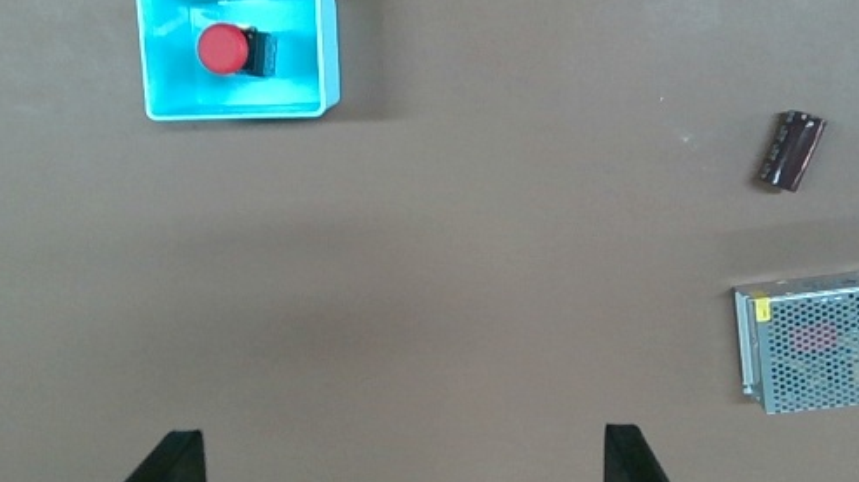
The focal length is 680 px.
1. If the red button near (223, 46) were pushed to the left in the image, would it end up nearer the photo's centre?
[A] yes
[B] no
[B] no
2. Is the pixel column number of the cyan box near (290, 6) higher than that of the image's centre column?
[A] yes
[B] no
[B] no
